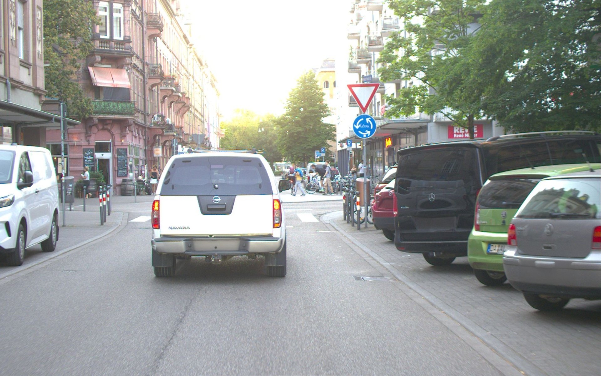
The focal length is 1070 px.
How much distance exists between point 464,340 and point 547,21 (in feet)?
53.6

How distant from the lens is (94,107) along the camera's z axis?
5568 cm

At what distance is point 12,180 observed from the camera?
16901 millimetres

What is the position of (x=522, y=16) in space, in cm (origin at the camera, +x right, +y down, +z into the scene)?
(532, -397, 2551)

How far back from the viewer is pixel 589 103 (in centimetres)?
2403

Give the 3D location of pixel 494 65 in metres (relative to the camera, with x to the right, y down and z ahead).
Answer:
(4.47, -2.69, 24.48)

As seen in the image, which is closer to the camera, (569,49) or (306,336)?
(306,336)

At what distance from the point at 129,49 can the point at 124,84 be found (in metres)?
1.98

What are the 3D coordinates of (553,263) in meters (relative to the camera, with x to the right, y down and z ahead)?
(2.38, 0.73, 10.01)

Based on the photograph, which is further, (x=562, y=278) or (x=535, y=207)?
(x=535, y=207)

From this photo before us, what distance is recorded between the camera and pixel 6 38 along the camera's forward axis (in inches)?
1273

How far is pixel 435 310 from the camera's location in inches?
467

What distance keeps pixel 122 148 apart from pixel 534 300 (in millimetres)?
52059

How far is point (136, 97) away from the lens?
6059cm

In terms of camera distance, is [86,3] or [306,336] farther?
[86,3]

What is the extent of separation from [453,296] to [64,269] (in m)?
6.56

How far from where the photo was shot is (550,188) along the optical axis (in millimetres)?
10652

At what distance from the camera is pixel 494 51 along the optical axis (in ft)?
80.3

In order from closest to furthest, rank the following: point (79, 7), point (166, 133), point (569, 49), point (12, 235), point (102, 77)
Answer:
point (12, 235)
point (569, 49)
point (79, 7)
point (102, 77)
point (166, 133)

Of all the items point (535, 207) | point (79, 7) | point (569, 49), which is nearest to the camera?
point (535, 207)

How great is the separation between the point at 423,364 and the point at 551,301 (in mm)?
2724

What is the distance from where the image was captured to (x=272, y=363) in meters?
8.40

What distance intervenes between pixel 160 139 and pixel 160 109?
279 centimetres
